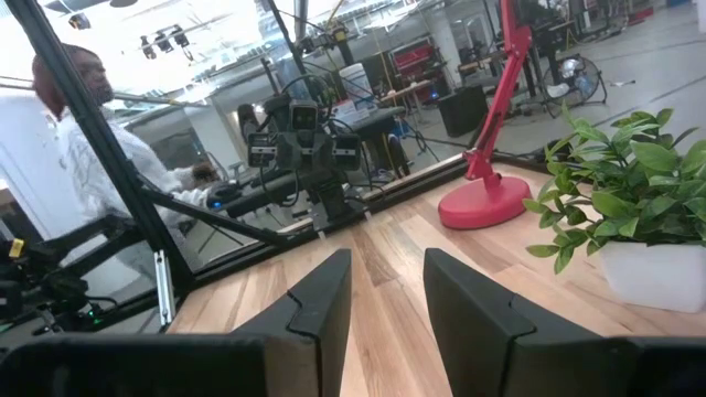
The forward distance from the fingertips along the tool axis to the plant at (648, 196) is 13.5 centimeters.
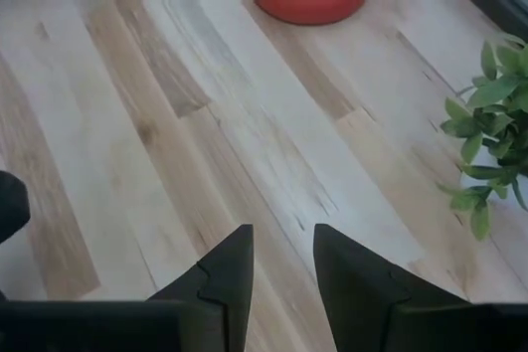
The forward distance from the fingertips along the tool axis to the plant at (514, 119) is 10.8 centimeters.
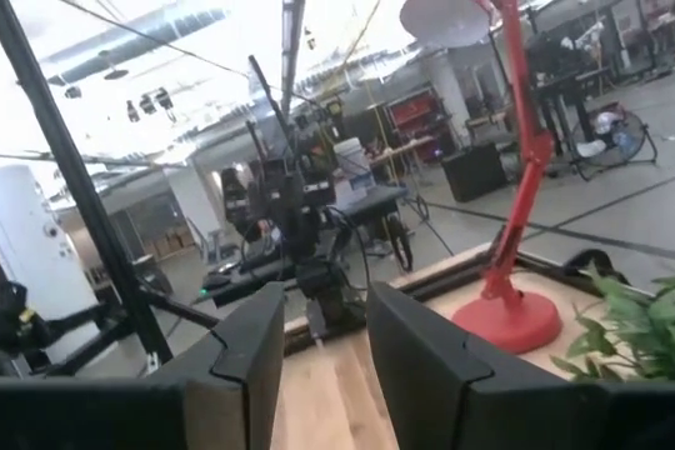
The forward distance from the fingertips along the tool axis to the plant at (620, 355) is 18.6 centimeters.
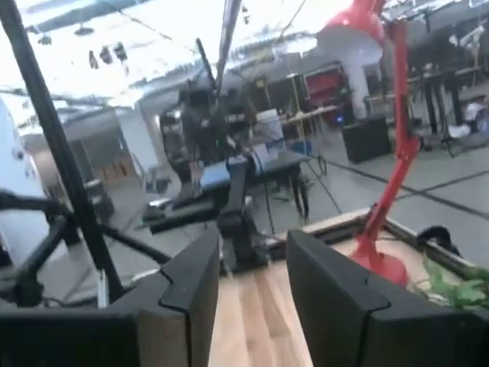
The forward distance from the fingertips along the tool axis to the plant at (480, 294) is 18.0 centimeters.
